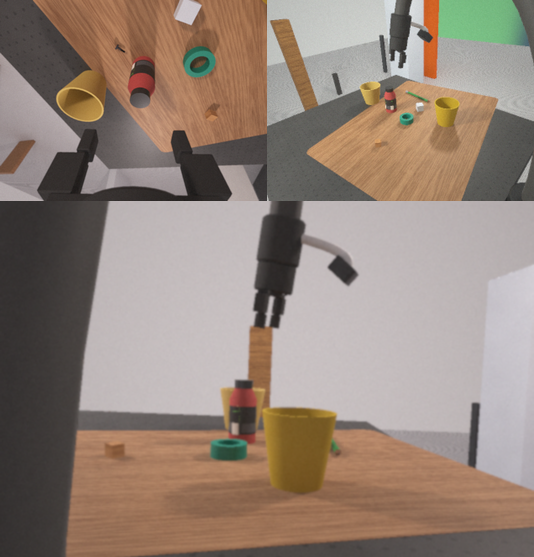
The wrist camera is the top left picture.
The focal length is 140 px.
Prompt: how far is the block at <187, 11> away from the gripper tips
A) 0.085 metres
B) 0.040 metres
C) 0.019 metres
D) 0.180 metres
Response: D

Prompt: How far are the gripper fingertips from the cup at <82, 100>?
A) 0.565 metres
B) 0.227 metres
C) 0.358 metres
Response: B

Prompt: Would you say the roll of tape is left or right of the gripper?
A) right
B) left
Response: A

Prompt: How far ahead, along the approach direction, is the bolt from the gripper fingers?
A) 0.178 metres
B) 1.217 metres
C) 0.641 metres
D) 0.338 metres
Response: A

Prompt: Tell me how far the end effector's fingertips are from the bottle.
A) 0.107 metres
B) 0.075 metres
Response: A

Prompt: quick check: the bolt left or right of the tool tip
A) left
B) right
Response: A

